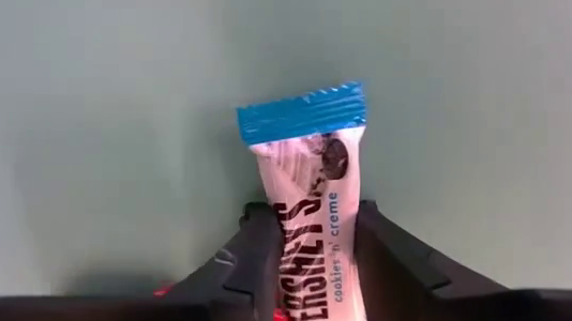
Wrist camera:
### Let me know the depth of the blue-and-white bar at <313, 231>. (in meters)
0.094 m

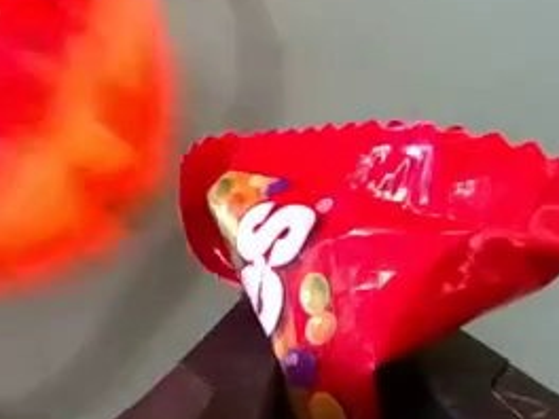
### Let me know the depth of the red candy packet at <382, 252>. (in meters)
0.075 m

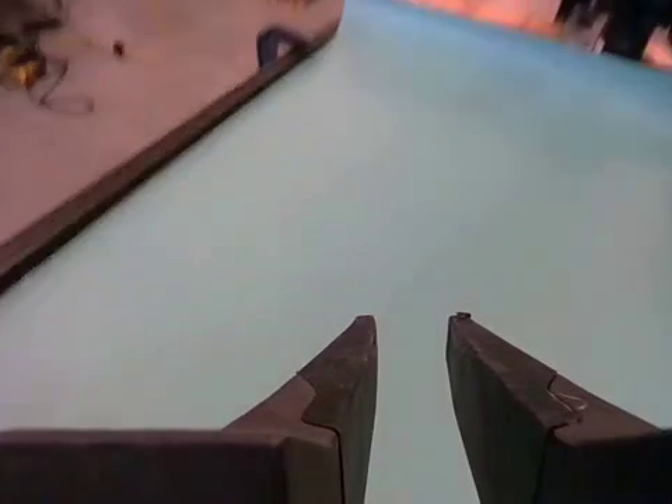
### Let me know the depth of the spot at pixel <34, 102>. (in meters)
2.180 m

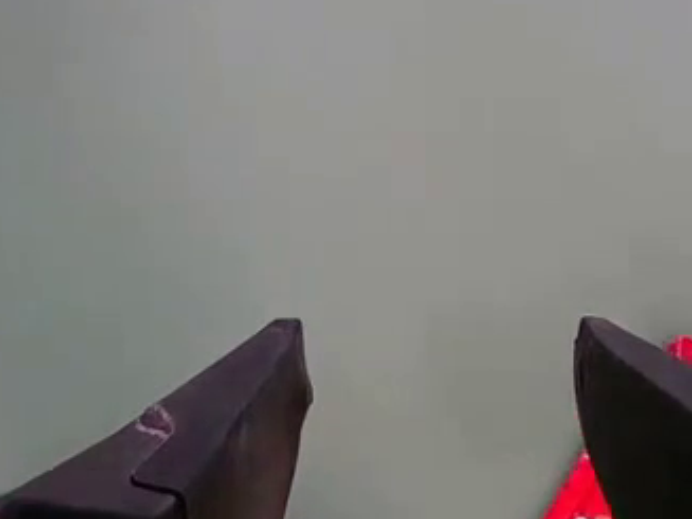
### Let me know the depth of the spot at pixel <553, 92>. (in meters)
0.353 m

